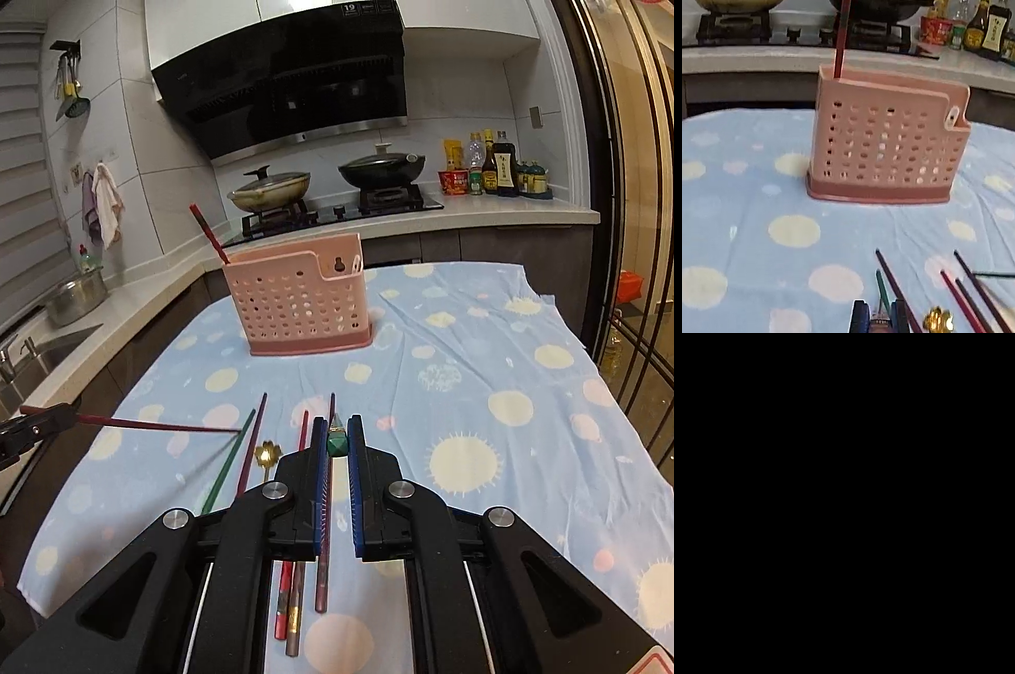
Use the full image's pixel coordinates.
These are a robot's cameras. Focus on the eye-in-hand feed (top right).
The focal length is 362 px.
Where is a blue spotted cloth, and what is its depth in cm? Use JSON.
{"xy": [738, 258], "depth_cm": 32.0}
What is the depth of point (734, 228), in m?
0.35
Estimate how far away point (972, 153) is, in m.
0.61
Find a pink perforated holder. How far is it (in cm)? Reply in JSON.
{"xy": [888, 141], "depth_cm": 39.2}
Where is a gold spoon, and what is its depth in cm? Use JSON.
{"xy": [937, 321], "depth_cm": 29.5}
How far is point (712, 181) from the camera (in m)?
0.41
